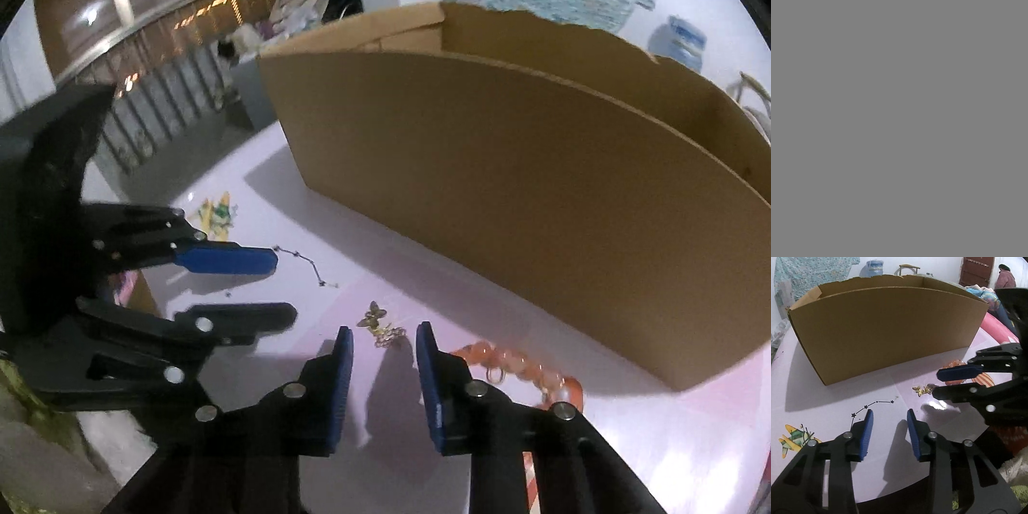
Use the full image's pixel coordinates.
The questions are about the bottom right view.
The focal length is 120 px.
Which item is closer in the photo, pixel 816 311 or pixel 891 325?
pixel 816 311

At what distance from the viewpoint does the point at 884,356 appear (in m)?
0.154

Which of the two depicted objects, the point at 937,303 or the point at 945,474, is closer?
the point at 945,474

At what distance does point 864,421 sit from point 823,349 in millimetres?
83

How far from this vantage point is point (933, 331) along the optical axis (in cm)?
15.3

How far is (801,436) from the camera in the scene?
4.07 inches

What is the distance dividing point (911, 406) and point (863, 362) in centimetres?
8.2

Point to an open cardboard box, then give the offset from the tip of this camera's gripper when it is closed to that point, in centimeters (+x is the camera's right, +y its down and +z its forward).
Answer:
(885, 336), offset (-0.5, -8.7, -0.3)

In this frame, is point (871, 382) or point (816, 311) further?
point (871, 382)

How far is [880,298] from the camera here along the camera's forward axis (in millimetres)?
87

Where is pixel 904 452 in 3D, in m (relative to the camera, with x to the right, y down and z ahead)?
(0.007, 0.071, 0.115)

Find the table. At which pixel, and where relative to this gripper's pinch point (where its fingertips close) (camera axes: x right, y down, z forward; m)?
[820,395], offset (-0.096, -0.017, 0.007)

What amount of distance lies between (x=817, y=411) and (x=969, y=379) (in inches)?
9.15

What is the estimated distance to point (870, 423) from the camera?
108 mm

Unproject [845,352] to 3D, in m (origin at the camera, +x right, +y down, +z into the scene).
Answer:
(-0.059, -0.036, 0.121)

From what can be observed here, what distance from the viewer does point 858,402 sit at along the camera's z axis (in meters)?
0.142

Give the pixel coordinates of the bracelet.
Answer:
(952, 364)

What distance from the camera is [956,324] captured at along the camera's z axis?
15.8 cm

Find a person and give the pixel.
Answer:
[1005,277]

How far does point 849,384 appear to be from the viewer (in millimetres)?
154

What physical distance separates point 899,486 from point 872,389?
0.122 metres
